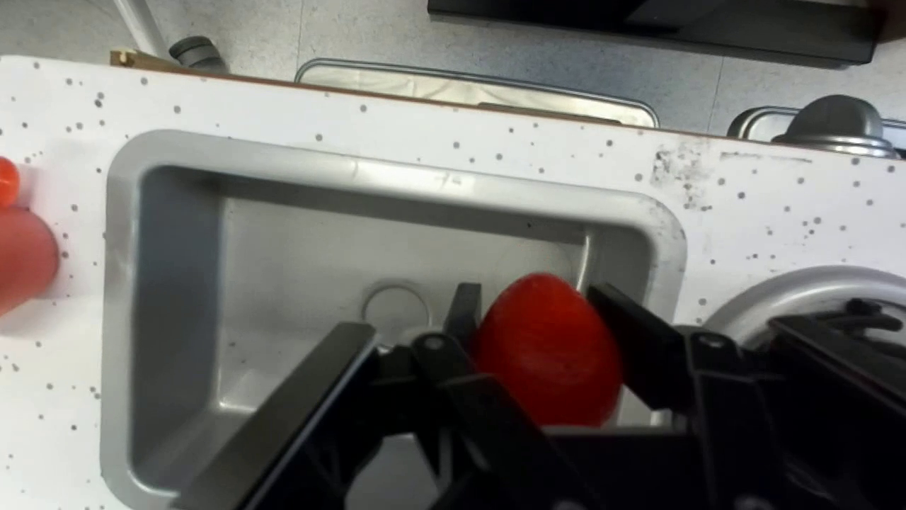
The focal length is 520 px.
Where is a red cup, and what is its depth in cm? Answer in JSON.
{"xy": [30, 261], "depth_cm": 22.3}
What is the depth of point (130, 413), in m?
0.251
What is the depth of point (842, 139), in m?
0.247
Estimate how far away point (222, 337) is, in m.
0.314
